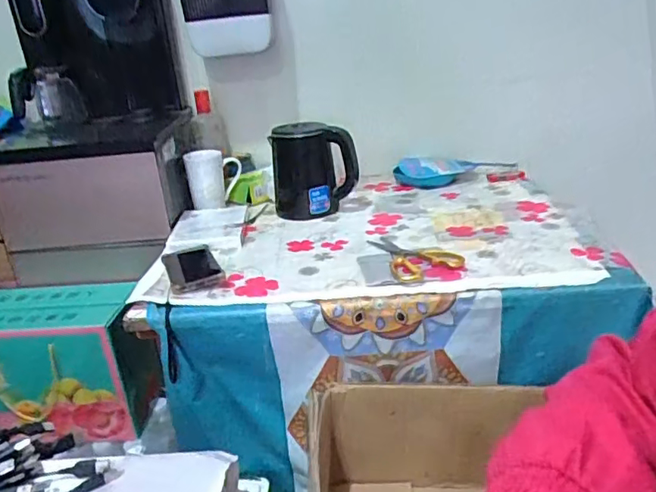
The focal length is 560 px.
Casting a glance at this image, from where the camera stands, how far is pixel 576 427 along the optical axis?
320mm

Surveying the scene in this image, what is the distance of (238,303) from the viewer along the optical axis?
78.4cm

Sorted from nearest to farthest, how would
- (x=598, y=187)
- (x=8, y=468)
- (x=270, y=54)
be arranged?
(x=8, y=468) → (x=270, y=54) → (x=598, y=187)

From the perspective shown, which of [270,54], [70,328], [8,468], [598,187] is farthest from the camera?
[598,187]

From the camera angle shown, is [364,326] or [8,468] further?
[364,326]

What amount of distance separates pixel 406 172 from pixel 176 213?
19.11 inches

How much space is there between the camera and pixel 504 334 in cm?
78.0

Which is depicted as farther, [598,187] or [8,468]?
[598,187]

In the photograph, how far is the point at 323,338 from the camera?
0.778 metres

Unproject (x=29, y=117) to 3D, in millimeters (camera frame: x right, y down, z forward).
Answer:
(-588, -253, 1103)

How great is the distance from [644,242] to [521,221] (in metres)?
0.706

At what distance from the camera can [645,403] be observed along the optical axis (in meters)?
0.342

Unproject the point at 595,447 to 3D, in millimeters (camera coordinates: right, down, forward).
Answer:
(145, 110, 304)

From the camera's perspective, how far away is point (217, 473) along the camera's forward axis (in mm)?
515

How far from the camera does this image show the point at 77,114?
1119mm

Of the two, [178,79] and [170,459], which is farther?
[178,79]

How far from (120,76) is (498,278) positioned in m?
0.884

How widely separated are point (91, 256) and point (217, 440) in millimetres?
435

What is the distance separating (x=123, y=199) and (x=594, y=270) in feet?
2.552

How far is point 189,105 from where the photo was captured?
3.949 feet

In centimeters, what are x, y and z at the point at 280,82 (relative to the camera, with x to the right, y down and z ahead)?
(-10.0, -34.5, 118.4)

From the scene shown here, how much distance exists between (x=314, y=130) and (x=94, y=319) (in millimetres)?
495

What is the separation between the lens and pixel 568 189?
4.383 feet
